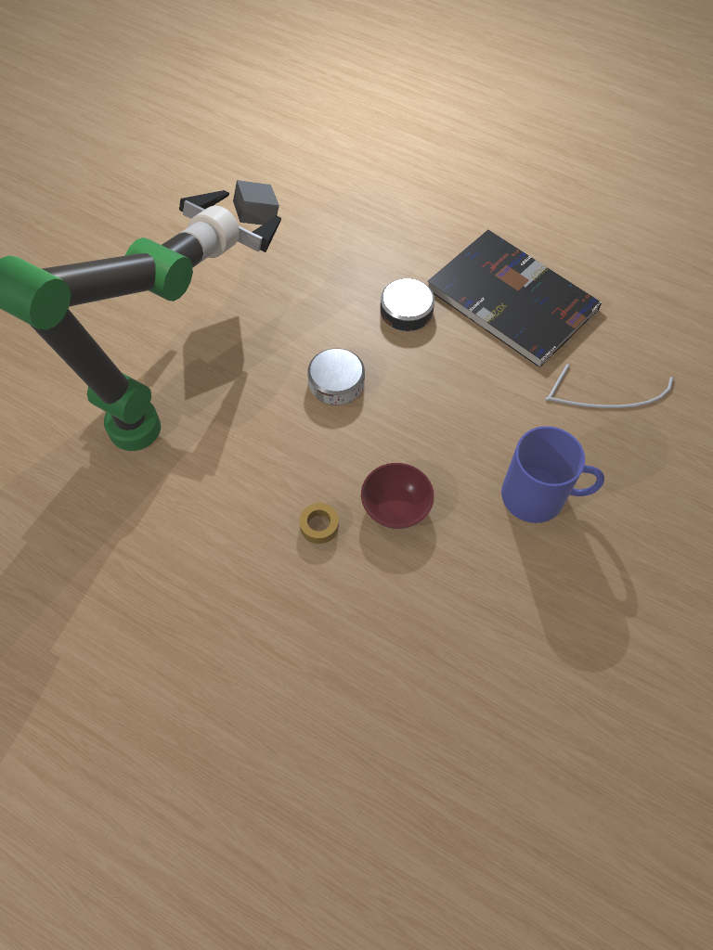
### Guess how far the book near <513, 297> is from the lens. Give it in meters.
The camera sees the book near <513, 297> at a depth of 1.25m.

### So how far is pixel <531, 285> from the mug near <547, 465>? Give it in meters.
Taking depth into account, pixel <531, 285> and the mug near <547, 465> are 0.33m apart.

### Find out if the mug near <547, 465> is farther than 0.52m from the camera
Yes

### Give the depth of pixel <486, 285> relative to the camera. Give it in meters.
The distance from the camera to pixel <486, 285> is 1.26m.

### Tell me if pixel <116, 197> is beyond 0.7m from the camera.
Yes

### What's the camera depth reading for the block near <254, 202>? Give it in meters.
Relative to the camera, the block near <254, 202> sits at a depth of 1.12m.

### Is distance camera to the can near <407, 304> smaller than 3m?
Yes

